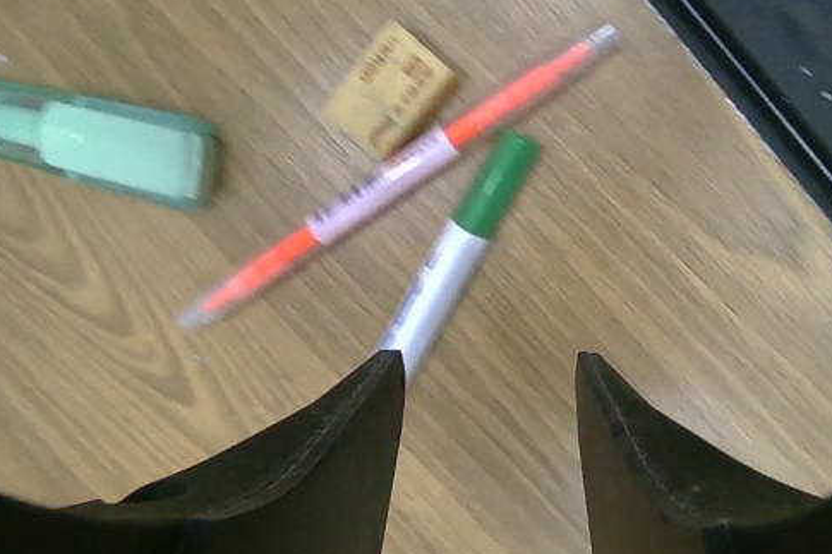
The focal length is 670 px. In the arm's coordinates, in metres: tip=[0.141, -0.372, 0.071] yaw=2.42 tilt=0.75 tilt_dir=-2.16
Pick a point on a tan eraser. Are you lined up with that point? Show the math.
Tan eraser: at (397, 86)
Going straight down, the gripper lands at: (518, 321)
Error right in the image ≈ -0.032 m
Error up in the image ≈ 0.068 m
Image right, in the arm's axes = (cos(yaw), sin(yaw)) = (cos(2.42), sin(2.42)) = (-0.751, 0.661)
Image up, in the arm's axes = (-sin(yaw), cos(yaw)) = (-0.661, -0.751)
Move = error right × image right + error up × image up = -0.032 × (-0.751, 0.661) + 0.068 × (-0.661, -0.751) = (-0.021, -0.072) m
Target = tip + move = (0.141, -0.372) + (-0.021, -0.072) = (0.120, -0.444) m
Length of the move = √((-0.021)² + (-0.072)²) = 0.075 m
Lined up (within 0.02 m)? 0.075 ≥ 0.02, so no
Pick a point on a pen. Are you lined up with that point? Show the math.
Pen: at (453, 261)
Going straight down, the gripper lands at: (518, 321)
Error right in the image ≈ -0.019 m
Error up in the image ≈ 0.019 m
Image right, in the arm's axes = (cos(yaw), sin(yaw)) = (cos(2.42), sin(2.42)) = (-0.751, 0.661)
Image up, in the arm's axes = (-sin(yaw), cos(yaw)) = (-0.661, -0.751)
Move = error right × image right + error up × image up = -0.019 × (-0.751, 0.661) + 0.019 × (-0.661, -0.751) = (0.002, -0.027) m
Target = tip + move = (0.141, -0.372) + (0.002, -0.027) = (0.143, -0.399) m
Length of the move = √(0.002² + (-0.027)²) = 0.027 m
Lined up (within 0.02 m)? 0.027 ≥ 0.02, so no
